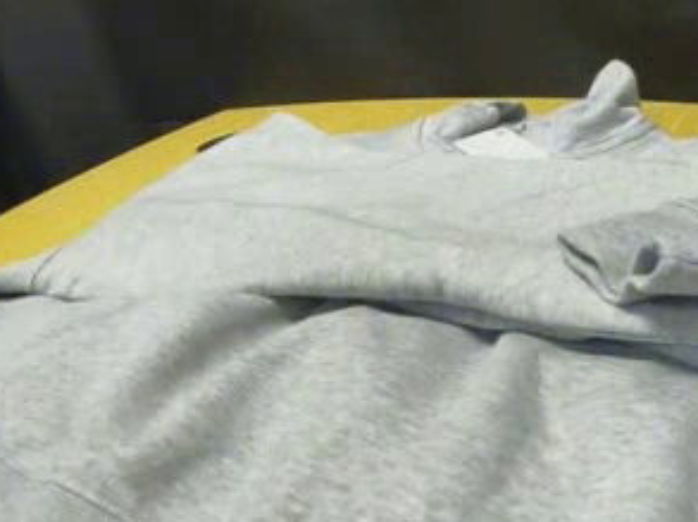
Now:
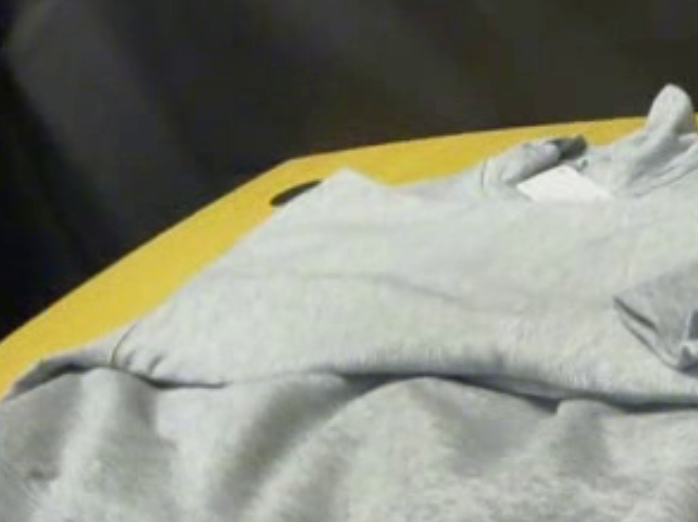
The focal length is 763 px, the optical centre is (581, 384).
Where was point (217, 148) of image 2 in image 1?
[156, 96]
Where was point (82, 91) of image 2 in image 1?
[32, 27]
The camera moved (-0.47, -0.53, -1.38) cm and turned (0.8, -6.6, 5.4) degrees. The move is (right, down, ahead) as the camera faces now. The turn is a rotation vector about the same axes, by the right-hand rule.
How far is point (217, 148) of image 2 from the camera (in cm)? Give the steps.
Same point in image 1: (156, 96)
Lens distortion: too large to triangulate
Depth: about 82.4 cm
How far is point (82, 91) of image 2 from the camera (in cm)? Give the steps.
Same point in image 1: (32, 27)
Lens distortion: too large to triangulate
Depth: about 75.0 cm
